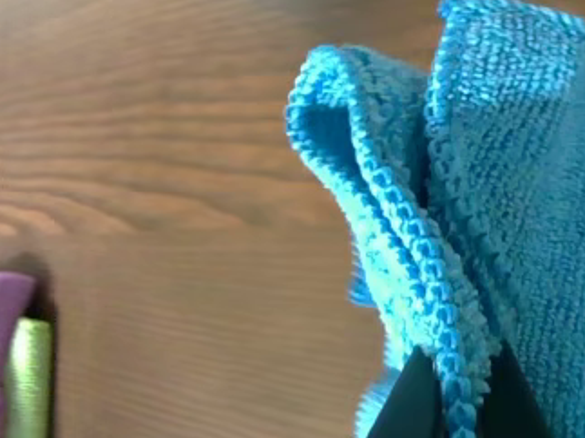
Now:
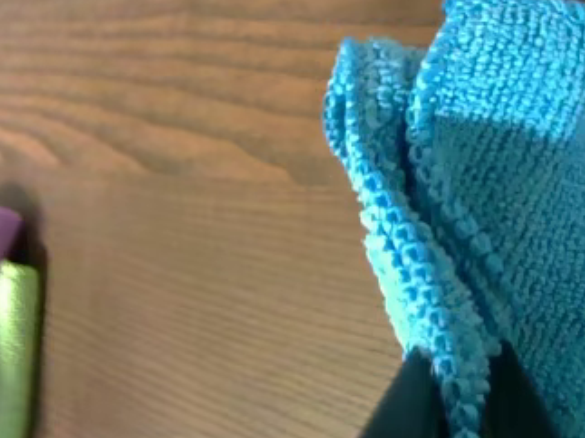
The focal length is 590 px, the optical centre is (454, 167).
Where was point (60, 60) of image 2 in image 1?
[62, 147]
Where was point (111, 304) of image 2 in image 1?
[111, 344]
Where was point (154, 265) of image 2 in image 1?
[144, 306]
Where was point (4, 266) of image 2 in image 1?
[22, 322]
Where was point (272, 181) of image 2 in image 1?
[230, 227]
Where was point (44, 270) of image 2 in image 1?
[55, 322]
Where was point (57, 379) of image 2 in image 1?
[69, 414]
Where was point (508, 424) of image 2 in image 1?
on the gripper
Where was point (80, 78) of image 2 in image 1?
[79, 160]
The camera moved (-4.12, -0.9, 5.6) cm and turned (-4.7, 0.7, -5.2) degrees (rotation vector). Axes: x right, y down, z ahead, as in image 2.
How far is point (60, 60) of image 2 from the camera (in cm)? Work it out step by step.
Match in image 1: (62, 147)
Lens distortion: small
Corrected for the turn = (62, 147) rotated by (4.7, -0.7, 5.2) degrees = (54, 61)
Disparity in x = 54 − 60 = -6 px, too small to triangulate
Estimated depth ≈ 29.9 cm
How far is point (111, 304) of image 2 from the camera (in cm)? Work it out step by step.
Match in image 1: (111, 344)
Lens distortion: small
Corrected for the turn = (111, 344) rotated by (4.7, -0.7, 5.2) degrees = (96, 262)
Disparity in y = 262 − 304 = -42 px
Pixels from centre = 262 − 167 = 95 px
Depth = (focal length × move down − pixels from centre × move ahead) / disparity = (590 × (-0.9) − 95 × 5.6) / (-42) = (-531 − 532) / (-42) = -1063 / (-42) = 25.3 cm
